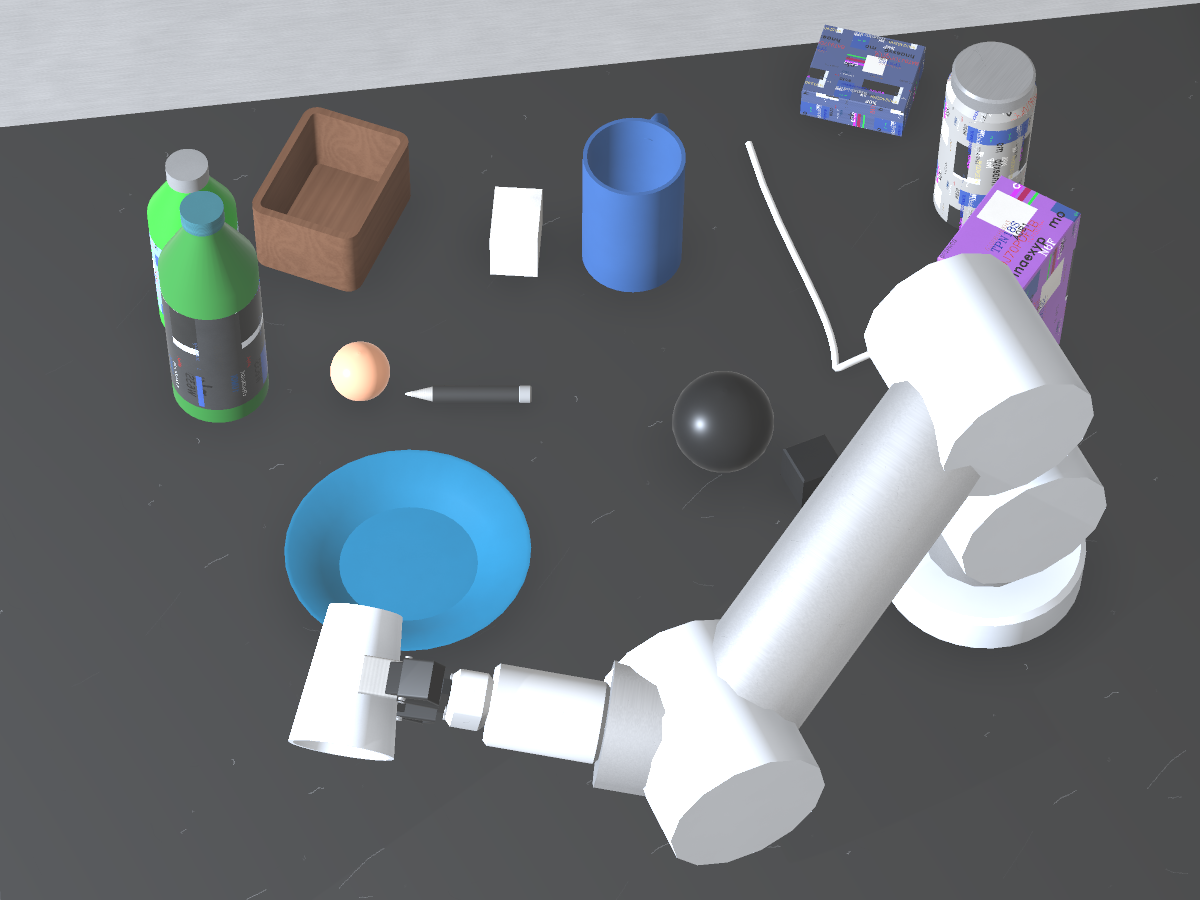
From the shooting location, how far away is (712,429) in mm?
2775

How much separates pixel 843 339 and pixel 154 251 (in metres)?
0.503

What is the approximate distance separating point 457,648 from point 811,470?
280mm

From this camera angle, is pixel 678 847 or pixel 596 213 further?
pixel 596 213

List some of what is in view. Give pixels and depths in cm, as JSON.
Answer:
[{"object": "block", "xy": [516, 231], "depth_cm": 290.8}]

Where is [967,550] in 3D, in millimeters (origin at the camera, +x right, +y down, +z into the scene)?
(244, 67, 2637)

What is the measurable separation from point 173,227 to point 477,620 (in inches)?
14.03

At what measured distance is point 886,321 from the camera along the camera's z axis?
258.1 cm

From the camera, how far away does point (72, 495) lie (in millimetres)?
2810

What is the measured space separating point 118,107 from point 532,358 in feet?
3.941

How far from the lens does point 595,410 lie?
112.59 inches

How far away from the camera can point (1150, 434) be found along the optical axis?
9.356 ft

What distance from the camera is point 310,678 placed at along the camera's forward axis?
100.43 inches

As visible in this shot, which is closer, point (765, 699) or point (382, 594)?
point (765, 699)

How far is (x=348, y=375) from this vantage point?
2832 mm

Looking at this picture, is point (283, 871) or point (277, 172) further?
point (277, 172)

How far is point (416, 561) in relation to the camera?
2.774 m

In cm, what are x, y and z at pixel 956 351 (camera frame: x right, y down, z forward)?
(22.8, -6.3, 254.1)
